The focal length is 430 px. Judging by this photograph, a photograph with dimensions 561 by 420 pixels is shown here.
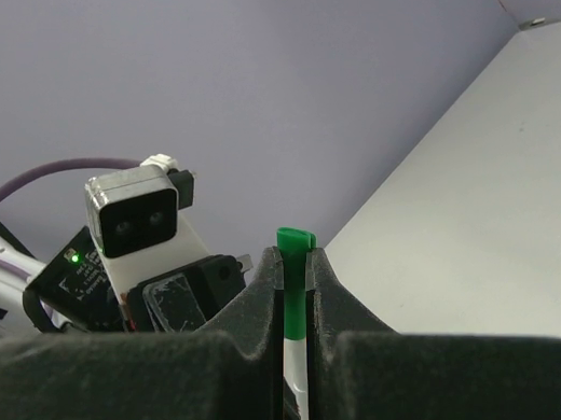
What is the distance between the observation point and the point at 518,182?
464 mm

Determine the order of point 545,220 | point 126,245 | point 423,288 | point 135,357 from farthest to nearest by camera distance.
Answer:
point 423,288 > point 545,220 > point 126,245 > point 135,357

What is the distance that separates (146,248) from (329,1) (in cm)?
62.6

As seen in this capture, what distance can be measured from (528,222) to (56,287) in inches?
16.45

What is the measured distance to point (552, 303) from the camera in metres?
0.331

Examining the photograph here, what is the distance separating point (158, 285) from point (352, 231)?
21.44 inches

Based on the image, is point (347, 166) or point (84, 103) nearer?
point (84, 103)

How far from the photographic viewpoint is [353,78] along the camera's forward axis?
0.749 metres

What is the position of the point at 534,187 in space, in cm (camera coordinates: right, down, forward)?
(27.1, -2.4, 43.7)

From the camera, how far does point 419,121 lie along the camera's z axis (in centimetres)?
78.3

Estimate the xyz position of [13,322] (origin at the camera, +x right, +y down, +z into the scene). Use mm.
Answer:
(-289, 122, 466)

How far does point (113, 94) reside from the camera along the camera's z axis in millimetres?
697

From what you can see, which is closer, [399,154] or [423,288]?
[423,288]

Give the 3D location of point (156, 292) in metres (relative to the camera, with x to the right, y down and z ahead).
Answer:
(-0.064, 0.043, 0.221)

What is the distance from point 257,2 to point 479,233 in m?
0.509

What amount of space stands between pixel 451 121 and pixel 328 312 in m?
0.707

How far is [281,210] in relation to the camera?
788 mm

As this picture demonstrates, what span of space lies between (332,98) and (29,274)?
21.33 inches

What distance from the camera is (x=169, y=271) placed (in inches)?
9.48

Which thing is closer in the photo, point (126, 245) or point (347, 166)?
point (126, 245)

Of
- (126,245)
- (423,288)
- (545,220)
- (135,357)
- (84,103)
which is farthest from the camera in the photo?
(84,103)

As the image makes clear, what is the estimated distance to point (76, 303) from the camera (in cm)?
27.7

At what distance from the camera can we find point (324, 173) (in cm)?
78.2
